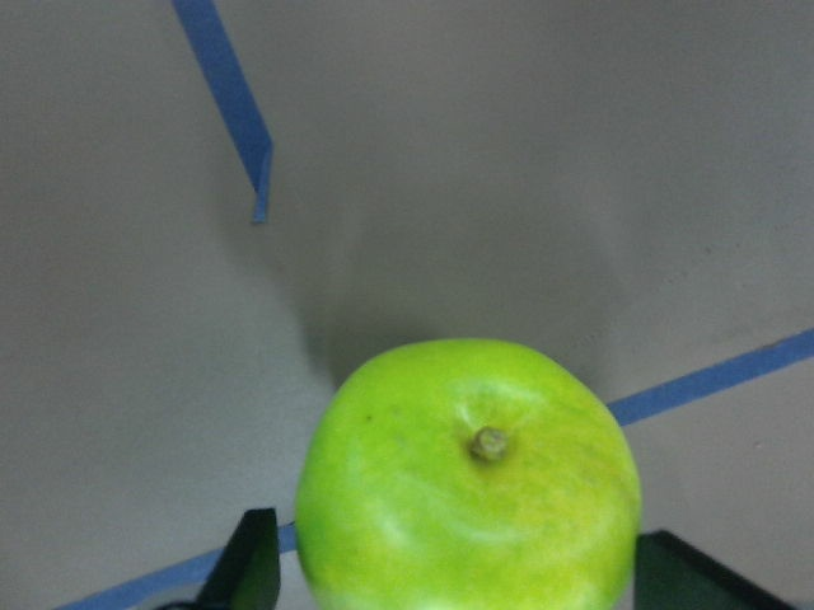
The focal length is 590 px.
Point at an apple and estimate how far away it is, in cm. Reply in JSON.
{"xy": [471, 479], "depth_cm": 13.4}
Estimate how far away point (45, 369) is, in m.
0.177
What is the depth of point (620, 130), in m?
0.166
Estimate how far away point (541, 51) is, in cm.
15.9
